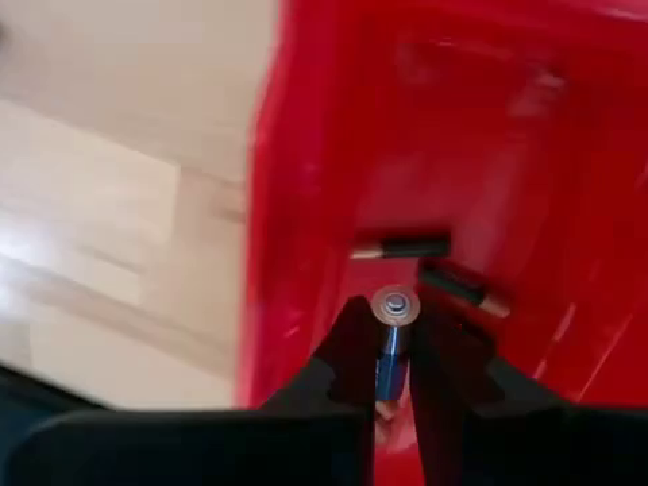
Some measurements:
Depth of the long red plastic tray @ (624, 203) from the viewer? -> 161 millimetres
how far is it the long red plastic tray @ (624, 203) to the surface at (366, 45) -> 116 millimetres
The surface at (351, 350) from the surface at (384, 39), distance? -> 130 millimetres
What's the camera's distance to the surface at (624, 46)? -> 141 millimetres
Answer this for the image: the surface at (135, 65) closer to the camera than the surface at (384, 39)? Yes or no? -> no
